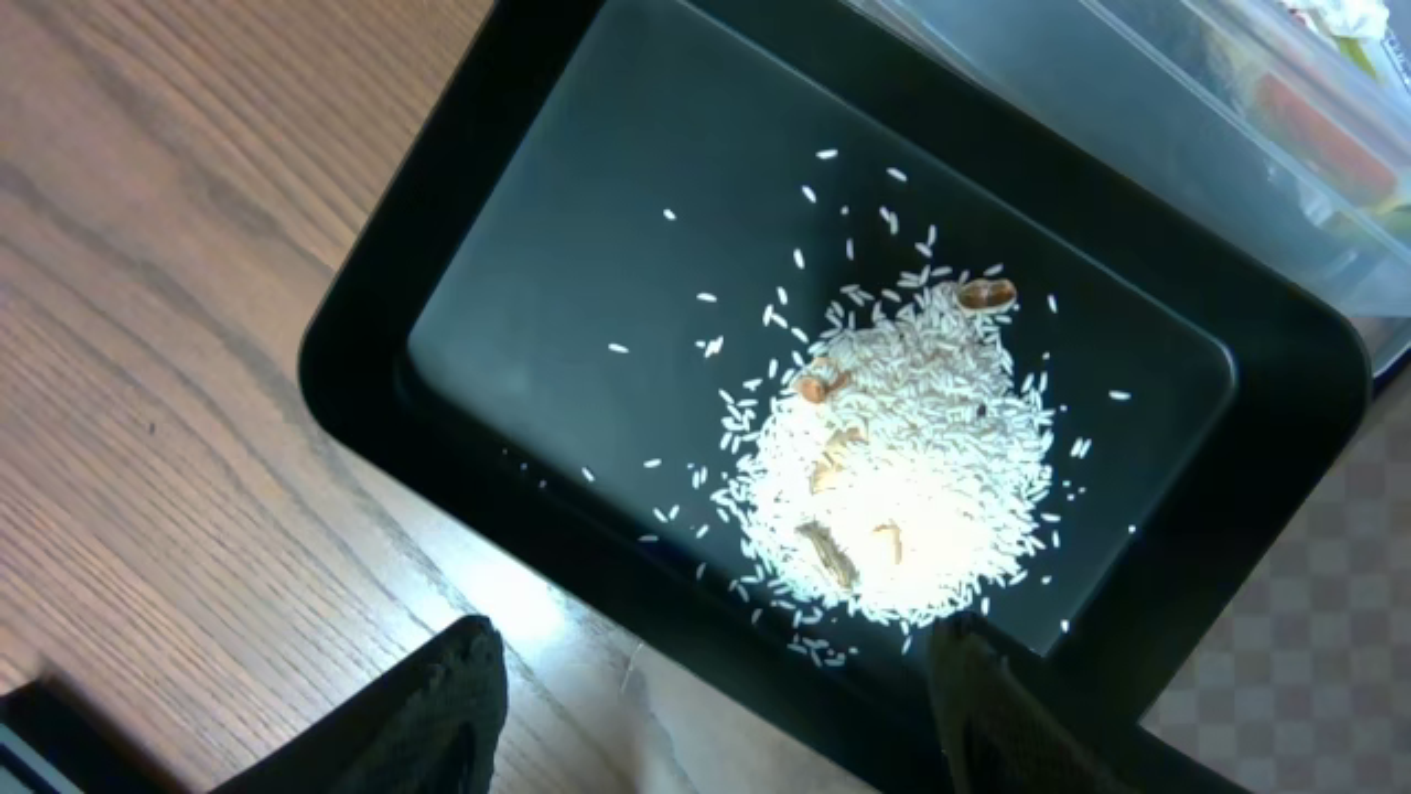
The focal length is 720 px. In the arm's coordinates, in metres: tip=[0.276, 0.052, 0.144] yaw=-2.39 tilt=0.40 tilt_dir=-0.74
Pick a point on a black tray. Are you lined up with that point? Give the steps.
Black tray: at (468, 384)
Where the gripper would land: (724, 472)
Gap right in the picture ~ -0.091 m
Gap up in the picture ~ 0.029 m
Picture right, in the arm's axes = (cos(yaw), sin(yaw)) = (cos(-2.39), sin(-2.39)) = (-0.731, -0.683)
Picture up, in the arm's axes = (-sin(yaw), cos(yaw)) = (0.683, -0.731)
Move = gap right * picture right + gap up * picture up = -0.091 * (-0.731, -0.683) + 0.029 * (0.683, -0.731) = (0.086, 0.041) m
Goal = tip + move = (0.276, 0.052) + (0.086, 0.041) = (0.362, 0.093) m
Distance to move = sqrt(0.086**2 + 0.041**2) = 0.095 m
Lined up (within 0.02 m)? 0.095 >= 0.02, so no
